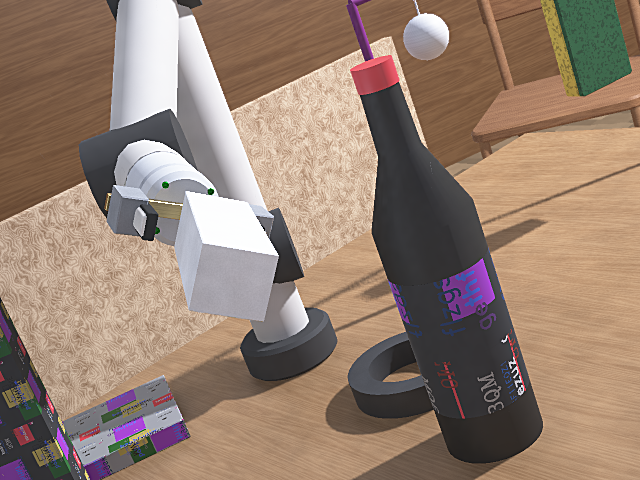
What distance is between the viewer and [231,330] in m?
1.135

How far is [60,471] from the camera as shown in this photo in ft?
2.688

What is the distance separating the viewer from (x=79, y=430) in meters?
0.966

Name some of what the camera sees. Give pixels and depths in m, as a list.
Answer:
- box [127, 429]: 0.929 m
- bottle [445, 284]: 0.662 m

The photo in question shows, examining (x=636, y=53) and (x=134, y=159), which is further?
(x=636, y=53)

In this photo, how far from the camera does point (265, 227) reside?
0.680 meters

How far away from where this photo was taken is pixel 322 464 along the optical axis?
78.7cm

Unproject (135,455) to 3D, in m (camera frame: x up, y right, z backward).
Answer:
(-0.202, -0.173, -0.901)

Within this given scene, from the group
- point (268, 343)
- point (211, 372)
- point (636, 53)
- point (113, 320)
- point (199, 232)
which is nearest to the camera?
point (199, 232)

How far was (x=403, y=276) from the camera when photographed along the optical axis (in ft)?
2.202

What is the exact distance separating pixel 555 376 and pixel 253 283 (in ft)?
1.127

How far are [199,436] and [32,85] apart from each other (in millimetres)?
2625

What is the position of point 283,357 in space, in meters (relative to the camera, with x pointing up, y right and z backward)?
(-0.116, -0.036, -0.948)

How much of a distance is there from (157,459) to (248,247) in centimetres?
41.5

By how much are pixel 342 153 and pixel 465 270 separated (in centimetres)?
92.9

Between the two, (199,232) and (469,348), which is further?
(469,348)

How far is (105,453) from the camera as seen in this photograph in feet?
2.943

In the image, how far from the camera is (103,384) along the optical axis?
53.01 inches
